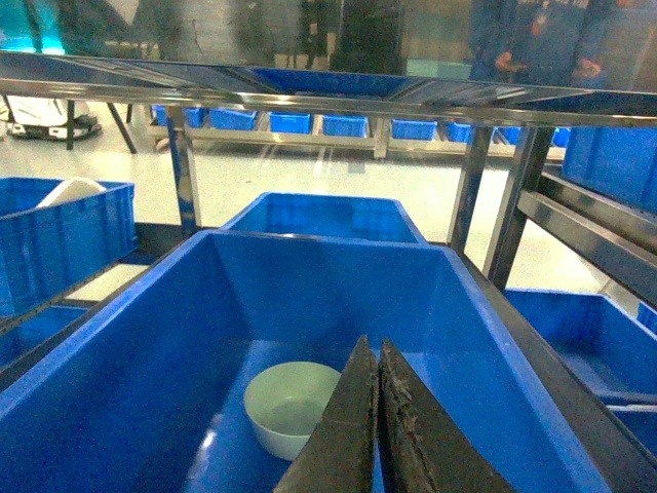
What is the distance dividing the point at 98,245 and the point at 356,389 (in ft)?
3.045

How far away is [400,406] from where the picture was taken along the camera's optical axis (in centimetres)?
7.5

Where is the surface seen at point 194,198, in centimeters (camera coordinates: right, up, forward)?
(-33.0, 13.0, 95.5)

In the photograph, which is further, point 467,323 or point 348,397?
point 467,323

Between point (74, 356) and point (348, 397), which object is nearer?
point (348, 397)

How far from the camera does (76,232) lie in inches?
30.97

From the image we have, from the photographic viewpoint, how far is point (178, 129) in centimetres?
87.2

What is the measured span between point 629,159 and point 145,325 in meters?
0.841

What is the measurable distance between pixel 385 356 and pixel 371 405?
1.7cm

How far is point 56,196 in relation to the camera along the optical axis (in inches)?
32.83

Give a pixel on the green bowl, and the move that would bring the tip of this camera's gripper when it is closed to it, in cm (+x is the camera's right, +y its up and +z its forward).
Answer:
(293, 408), offset (-6.0, -15.9, 38.3)

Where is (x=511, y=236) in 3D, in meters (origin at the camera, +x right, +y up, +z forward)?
(0.393, 0.039, 0.917)

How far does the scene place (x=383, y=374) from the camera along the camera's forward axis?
0.083m

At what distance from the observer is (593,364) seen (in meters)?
1.142

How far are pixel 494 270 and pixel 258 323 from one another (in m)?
0.590

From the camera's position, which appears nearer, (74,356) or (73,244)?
(74,356)

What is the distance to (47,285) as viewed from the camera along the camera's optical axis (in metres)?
0.715

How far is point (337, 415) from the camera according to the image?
0.237 feet
